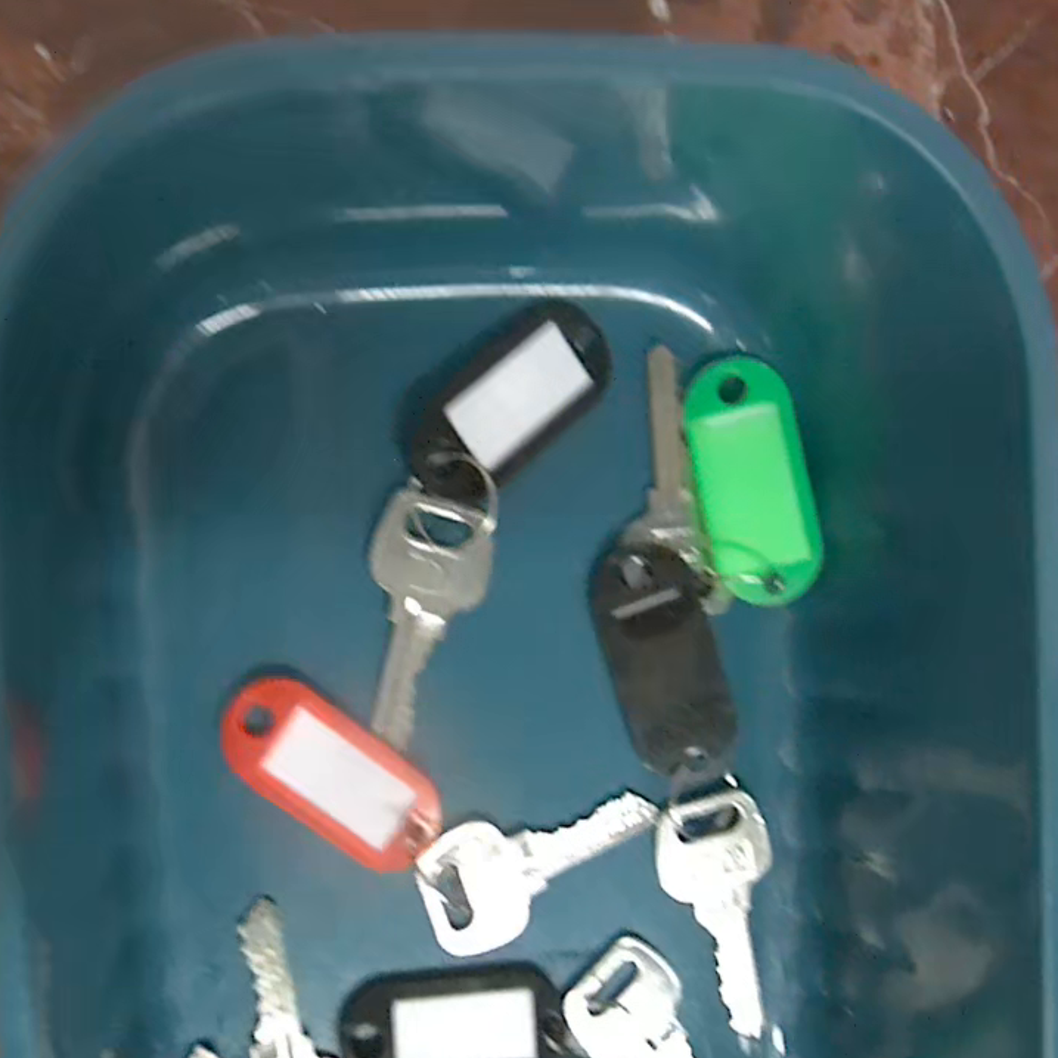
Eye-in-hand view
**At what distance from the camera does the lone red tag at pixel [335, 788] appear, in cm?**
20.1cm

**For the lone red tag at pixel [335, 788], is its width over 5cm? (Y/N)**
N

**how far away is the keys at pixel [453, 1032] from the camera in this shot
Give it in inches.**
8.2in

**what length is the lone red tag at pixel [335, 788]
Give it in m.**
0.049m

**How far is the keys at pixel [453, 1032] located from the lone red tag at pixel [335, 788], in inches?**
2.2in

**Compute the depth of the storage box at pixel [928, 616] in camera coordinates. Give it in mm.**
182mm

